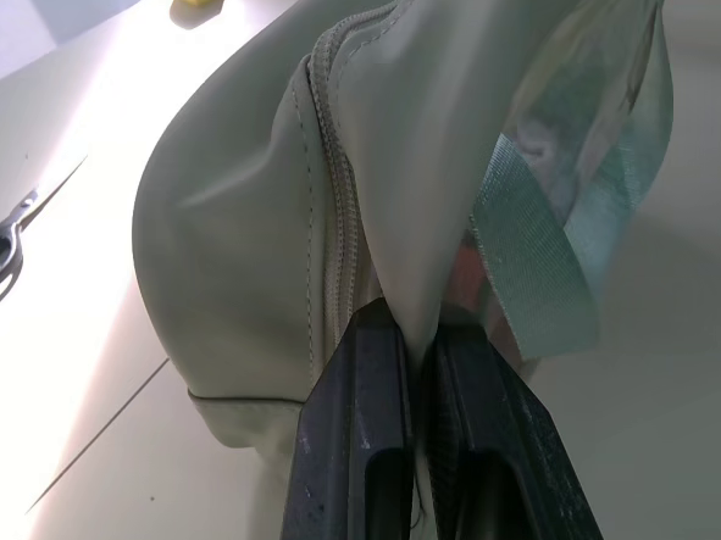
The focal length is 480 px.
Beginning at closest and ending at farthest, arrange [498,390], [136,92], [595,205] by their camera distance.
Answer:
[498,390] → [595,205] → [136,92]

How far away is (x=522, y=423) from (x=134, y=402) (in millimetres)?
213

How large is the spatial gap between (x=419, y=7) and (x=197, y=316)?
8.6 centimetres

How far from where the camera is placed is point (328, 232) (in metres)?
0.100

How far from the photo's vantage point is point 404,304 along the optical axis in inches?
3.06

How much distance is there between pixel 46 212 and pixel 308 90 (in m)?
0.300

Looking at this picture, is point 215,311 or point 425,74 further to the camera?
point 215,311

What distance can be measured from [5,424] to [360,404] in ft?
0.786

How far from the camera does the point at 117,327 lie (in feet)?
0.836

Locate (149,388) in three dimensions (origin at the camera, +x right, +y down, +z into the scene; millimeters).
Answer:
(-103, 58, 231)

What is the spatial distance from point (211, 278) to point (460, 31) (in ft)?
0.251

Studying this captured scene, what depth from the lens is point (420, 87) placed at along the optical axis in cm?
7.9

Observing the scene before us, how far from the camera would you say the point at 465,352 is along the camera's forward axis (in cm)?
7.0

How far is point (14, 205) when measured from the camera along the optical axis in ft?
1.076

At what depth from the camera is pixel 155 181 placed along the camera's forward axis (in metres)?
0.119

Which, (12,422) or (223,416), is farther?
(12,422)

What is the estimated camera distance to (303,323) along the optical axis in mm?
114

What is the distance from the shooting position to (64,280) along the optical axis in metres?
0.280

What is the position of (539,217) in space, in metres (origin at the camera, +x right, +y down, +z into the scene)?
(0.035, -0.010, 0.093)

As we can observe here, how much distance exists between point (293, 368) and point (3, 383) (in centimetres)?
20.4

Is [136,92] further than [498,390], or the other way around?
[136,92]

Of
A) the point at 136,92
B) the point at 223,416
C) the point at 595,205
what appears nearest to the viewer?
the point at 223,416

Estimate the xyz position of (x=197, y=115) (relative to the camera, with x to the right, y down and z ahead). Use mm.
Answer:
(-41, -38, 120)
